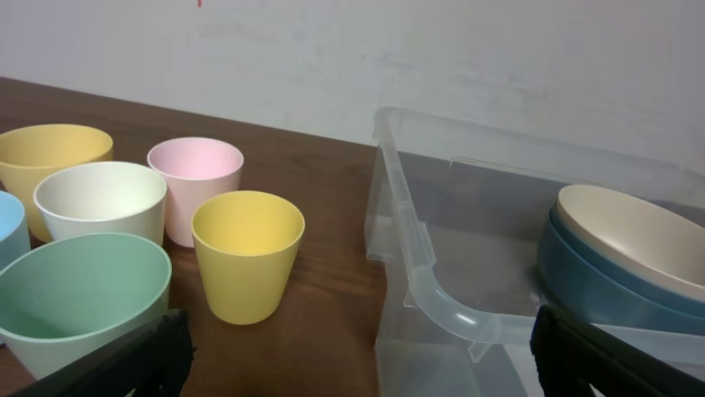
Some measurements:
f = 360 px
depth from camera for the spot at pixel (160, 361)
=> 8 cm
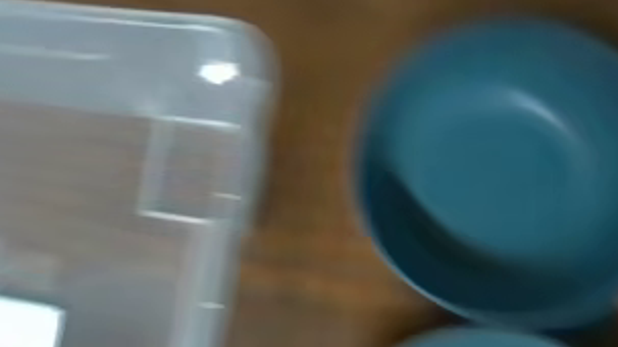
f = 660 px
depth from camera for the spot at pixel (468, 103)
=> 43 cm
